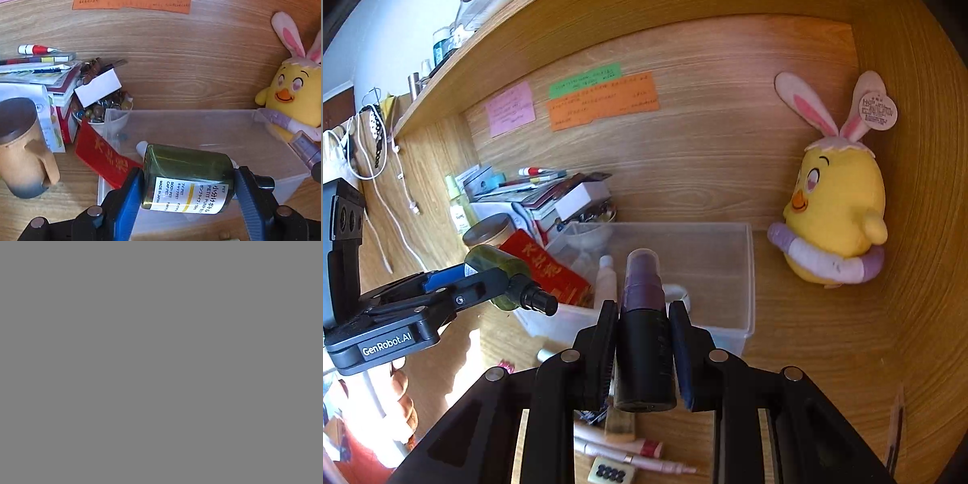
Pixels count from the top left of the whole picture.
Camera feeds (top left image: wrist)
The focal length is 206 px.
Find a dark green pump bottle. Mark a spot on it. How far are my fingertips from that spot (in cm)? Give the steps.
Where the fingertips would meet: pixel (189, 172), depth ≈ 13.1 cm
Dark green pump bottle: pixel (186, 179), depth ≈ 10.4 cm
Ahead = object depth - fingertip depth = 10.4 - 13.1 = -2.7 cm
Right of the fingertips ≈ -0.1 cm
Down from the fingertips ≈ -0.3 cm
Distance = √(ahead² + right² + down²) = √((-2.7)² + (-0.1)² + (-0.3)²) = 2.7 cm
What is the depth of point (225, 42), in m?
0.38
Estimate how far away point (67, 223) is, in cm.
6.9
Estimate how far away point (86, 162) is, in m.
0.16
